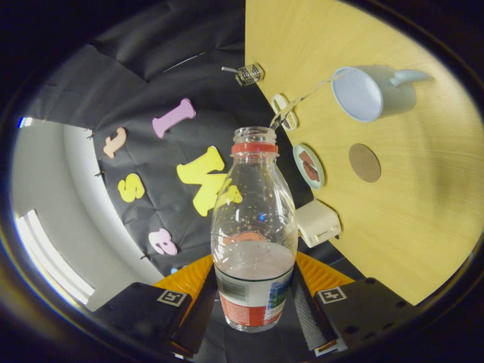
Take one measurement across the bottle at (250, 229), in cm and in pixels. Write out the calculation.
Actual size ≈ 5.6 cm
Endpoints: (212, 229), (298, 229)
Size in pixels = 298 - 212 = 86 px
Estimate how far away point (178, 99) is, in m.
0.79
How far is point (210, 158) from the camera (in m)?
0.85
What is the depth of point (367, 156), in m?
0.28
